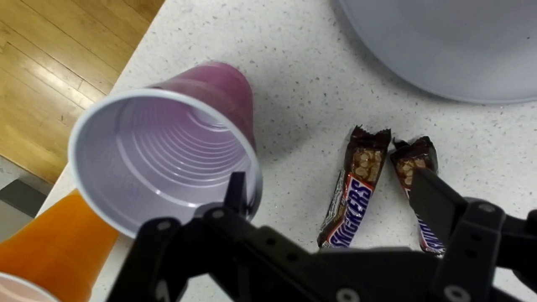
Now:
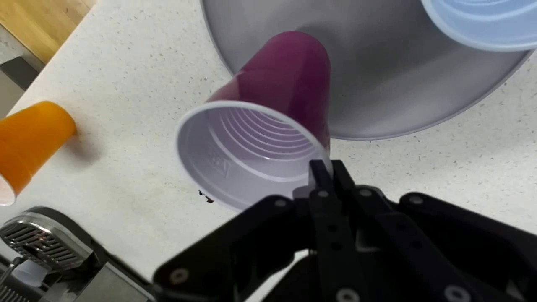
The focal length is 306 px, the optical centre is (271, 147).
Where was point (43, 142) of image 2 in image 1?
[98, 233]
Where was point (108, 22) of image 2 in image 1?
[172, 35]
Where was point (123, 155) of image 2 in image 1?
hidden
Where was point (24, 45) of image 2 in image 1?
[20, 166]
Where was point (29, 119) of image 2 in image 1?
[73, 206]
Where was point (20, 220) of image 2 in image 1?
out of view
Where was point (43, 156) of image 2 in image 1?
[101, 253]
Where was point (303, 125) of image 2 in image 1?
moved
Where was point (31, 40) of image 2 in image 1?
[26, 158]
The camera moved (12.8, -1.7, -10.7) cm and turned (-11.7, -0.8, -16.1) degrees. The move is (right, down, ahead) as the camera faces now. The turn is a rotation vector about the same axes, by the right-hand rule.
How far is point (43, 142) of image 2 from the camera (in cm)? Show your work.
Same point in image 1: (98, 233)
Lens distortion: small
Corrected for the turn = (98, 233) rotated by (11.7, 0.8, 16.1) degrees = (99, 120)
Parallax in x = 99 - 43 = 56 px
Pixels from centre = 99 - 271 = -172 px
Depth = (focal length · move right - pixels from centre · move ahead) / parallax = (306 · 12.8 - (-172) · (-10.7)) / 56 = (3916.8 - 1840.4) / 56 = 2076.4 / 56 = 37.1 cm
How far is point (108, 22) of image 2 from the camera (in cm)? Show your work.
Same point in image 1: (172, 35)
Lens distortion: small
Corrected for the turn = (172, 35) rotated by (11.7, 0.8, 16.1) degrees = (214, -68)
Parallax in x = 214 - 108 = 106 px
Pixels from centre = 214 - 271 = -57 px
Depth = (focal length · move right - pixels from centre · move ahead) / parallax = (306 · 12.8 - (-57) · (-10.7)) / 106 = (3916.8 - 609.9) / 106 = 3306.9 / 106 = 31.2 cm
